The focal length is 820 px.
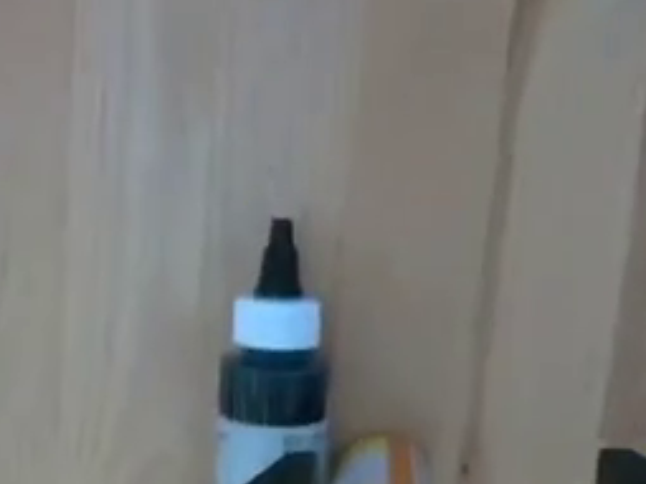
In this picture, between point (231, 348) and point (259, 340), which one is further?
point (231, 348)

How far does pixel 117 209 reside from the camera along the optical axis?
10.99 inches

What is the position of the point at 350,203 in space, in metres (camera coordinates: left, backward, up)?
(-0.010, -0.273, 0.012)

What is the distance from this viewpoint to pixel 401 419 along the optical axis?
27.8 cm

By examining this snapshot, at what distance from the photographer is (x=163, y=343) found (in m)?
0.282

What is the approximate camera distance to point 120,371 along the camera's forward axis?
0.932 ft

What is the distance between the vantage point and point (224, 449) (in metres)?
0.256

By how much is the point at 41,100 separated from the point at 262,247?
0.085 metres

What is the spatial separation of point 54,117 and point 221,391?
10.5 centimetres

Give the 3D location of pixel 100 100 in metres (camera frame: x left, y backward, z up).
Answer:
(0.071, -0.277, 0.045)

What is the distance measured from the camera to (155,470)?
0.938 feet

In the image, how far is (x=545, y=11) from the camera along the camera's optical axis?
264 mm

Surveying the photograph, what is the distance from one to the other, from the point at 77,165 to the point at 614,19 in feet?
0.588

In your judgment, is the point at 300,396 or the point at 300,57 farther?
the point at 300,57

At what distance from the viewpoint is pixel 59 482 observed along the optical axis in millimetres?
289

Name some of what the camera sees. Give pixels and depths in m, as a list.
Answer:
- white-and-black bottle (274, 378): 0.248 m

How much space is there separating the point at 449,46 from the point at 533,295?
85 millimetres
